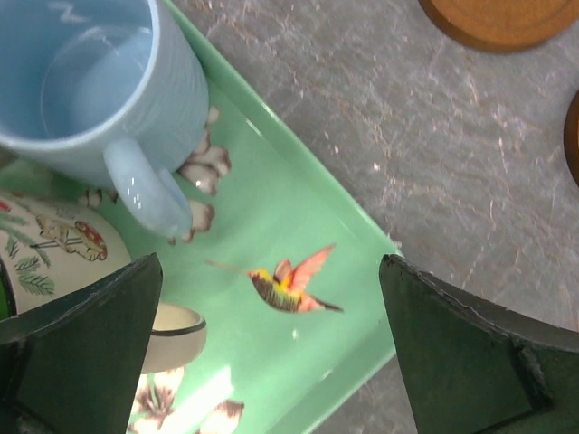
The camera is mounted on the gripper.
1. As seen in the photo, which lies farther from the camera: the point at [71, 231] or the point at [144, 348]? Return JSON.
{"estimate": "point at [71, 231]"}
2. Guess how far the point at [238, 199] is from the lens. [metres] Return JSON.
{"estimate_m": 0.232}
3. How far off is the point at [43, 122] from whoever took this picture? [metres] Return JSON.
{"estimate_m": 0.206}
